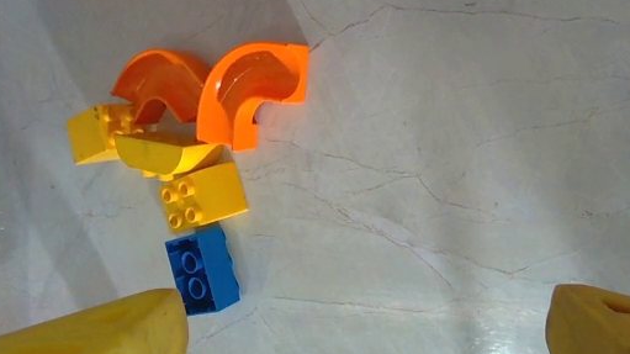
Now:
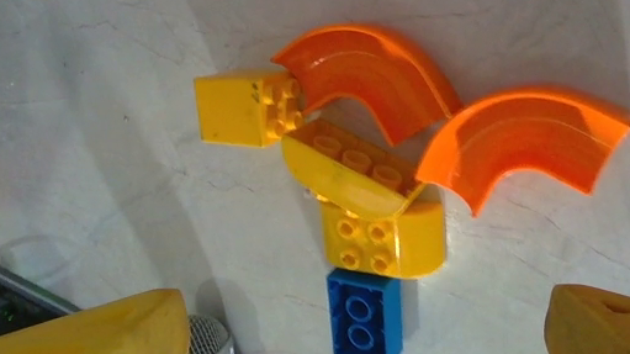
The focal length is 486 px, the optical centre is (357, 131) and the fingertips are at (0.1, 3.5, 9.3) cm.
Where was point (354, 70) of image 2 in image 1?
[156, 82]
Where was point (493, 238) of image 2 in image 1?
[268, 174]
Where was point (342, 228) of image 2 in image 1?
[165, 196]
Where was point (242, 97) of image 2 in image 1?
[91, 120]
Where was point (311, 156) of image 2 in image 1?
[131, 142]
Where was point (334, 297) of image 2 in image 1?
[175, 259]
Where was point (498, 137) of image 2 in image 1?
[237, 89]
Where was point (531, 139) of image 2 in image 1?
[256, 82]
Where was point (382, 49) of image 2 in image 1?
[165, 61]
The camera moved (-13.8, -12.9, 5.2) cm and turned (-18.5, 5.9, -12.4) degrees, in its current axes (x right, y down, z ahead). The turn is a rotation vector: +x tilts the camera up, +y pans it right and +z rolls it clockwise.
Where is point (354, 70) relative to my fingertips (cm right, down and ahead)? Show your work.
In image 1: (156, 82)
Lens distortion: small
Corrected for the turn = (156, 82) rotated by (18.5, -5.9, 12.4) degrees = (105, -152)
Shift in x = 105 - 354 = -249 px
Pixels from centre = 105 - 357 = -252 px
Depth = (focal length × move right - pixels from centre × move ahead) / shift = (486 × (-13.8) - (-252) × 5.2) / (-249) = (-6706.8 - (-1310.4)) / (-249) = -5396.4 / (-249) = 21.7 cm
Right of the camera = (x - centre x) × depth / focal length = (354 - 357) × 21.7 / 486 = -0.1 cm
Down from the camera = (y - centre y) × depth / focal length = (70 - 131) × 21.7 / 486 = -2.7 cm
From the fingertips = (right, down, depth) - fingertips = (-0.1, -2.7, 21.7) - (0.1, 3.5, 9.3) = (-0.2, -6.2, 12.4) cm
Is that point where the fingertips would close? no
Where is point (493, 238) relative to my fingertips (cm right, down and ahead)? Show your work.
In image 1: (268, 174)
Lens distortion: small
Corrected for the turn = (268, 174) rotated by (18.5, -5.9, 12.4) degrees = (221, -12)
Shift in x = 221 - 493 = -272 px
Pixels from centre = 221 - 357 = -136 px
Depth = (focal length × move right - pixels from centre × move ahead) / shift = (486 × (-13.8) - (-136) × 5.2) / (-272) = (-6706.8 - (-707.2)) / (-272) = -5999.6 / (-272) = 22.1 cm
Right of the camera = (x - centre x) × depth / focal length = (493 - 357) × 22.1 / 486 = 6.2 cm
Down from the camera = (y - centre y) × depth / focal length = (238 - 131) × 22.1 / 486 = 4.9 cm
From the fingertips = (right, down, depth) - fingertips = (6.2, 4.9, 22.1) - (0.1, 3.5, 9.3) = (6.1, 1.4, 12.8) cm
Is that point where the fingertips would close? no
